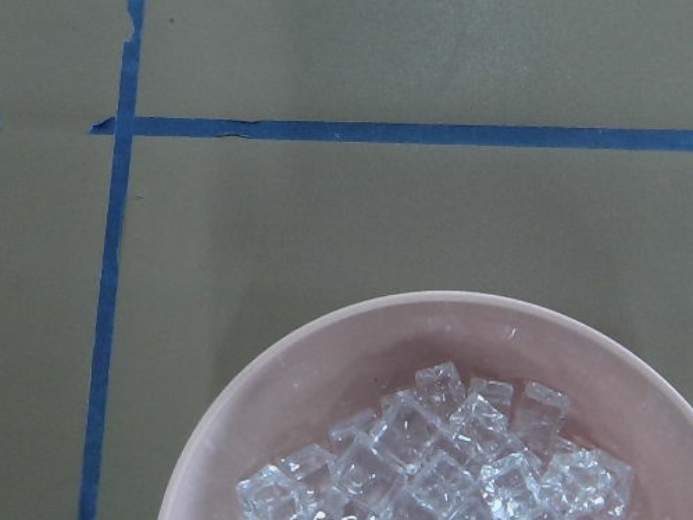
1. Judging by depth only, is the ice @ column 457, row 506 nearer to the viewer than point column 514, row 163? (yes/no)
yes
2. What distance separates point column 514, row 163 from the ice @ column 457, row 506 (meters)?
~0.16 m
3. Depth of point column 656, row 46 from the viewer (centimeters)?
~32 cm
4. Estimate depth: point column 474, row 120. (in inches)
~13 in
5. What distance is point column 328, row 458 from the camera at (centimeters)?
~29 cm
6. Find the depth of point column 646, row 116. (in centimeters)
~31 cm
